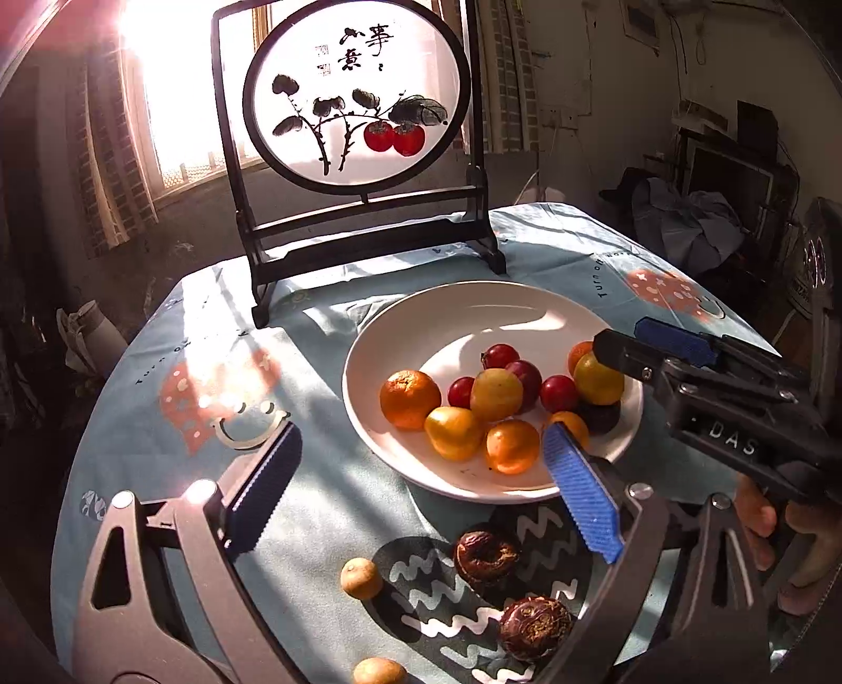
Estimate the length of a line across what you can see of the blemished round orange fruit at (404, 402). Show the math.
True size ≈ 4.4 cm
Endpoints: (390, 422), (426, 374)
Size in pixels = √((426 - 390)² + (422 - 374)²) = 60 px
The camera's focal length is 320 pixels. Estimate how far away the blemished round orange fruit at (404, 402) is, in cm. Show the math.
Depth = focal length · true size / size in pixels = 320 · 4.4 / 60 = 23.5 cm
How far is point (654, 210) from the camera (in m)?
0.855
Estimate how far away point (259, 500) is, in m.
0.079
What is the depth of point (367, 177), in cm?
39.9
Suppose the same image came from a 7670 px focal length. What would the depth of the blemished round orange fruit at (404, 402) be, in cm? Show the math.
Depth = focal length · true size / size in pixels = 7670 · 4.4 / 60 = 562.5 cm
